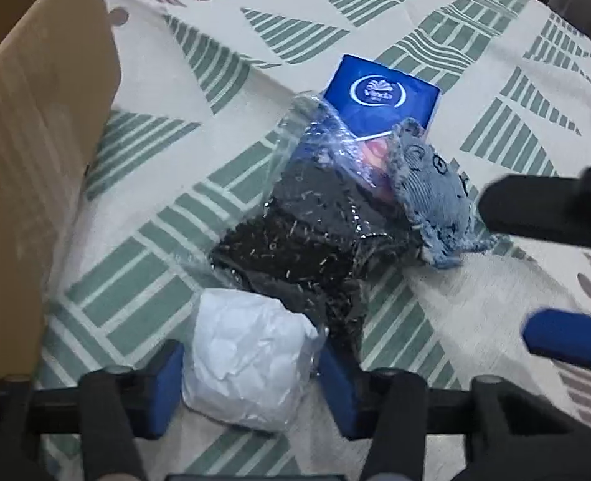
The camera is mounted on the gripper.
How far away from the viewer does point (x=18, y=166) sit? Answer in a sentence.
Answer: Relative to the camera, point (x=18, y=166) sits at a depth of 0.12 meters.
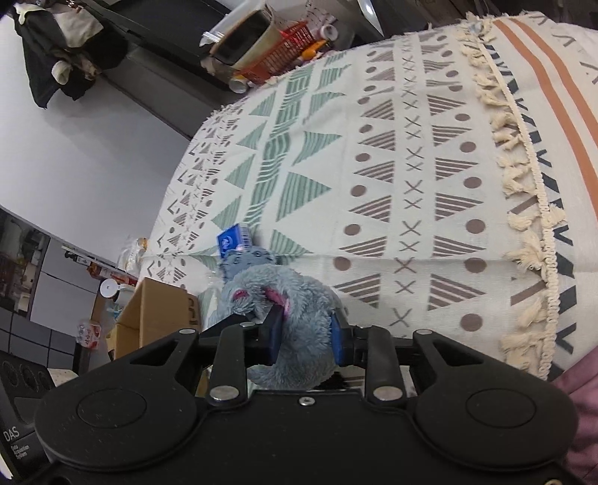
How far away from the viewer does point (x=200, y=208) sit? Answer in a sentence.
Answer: Relative to the camera, point (x=200, y=208) sits at a depth of 0.52 meters.
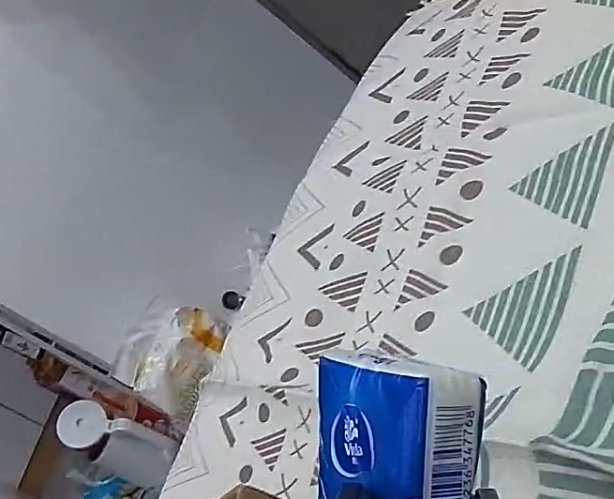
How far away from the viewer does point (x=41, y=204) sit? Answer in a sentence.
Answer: Relative to the camera, point (x=41, y=204) sits at a depth of 1.39 meters.
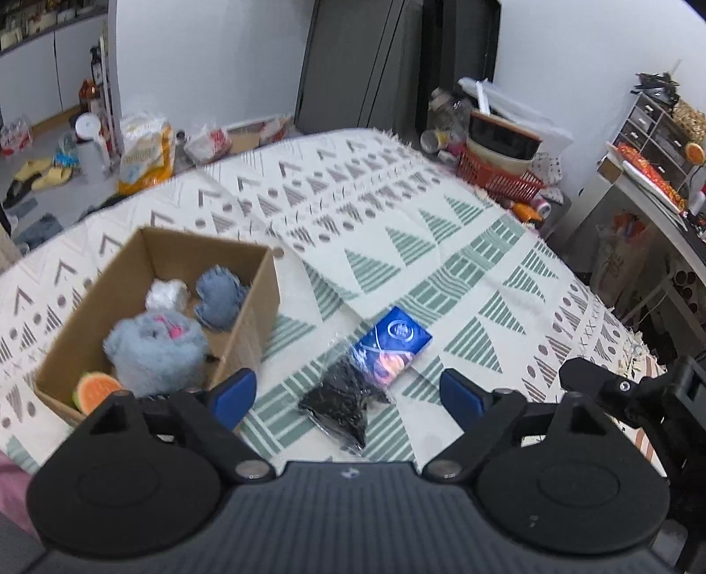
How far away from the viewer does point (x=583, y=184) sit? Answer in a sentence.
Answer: Relative to the camera, point (x=583, y=184) sits at a depth of 0.77 meters.
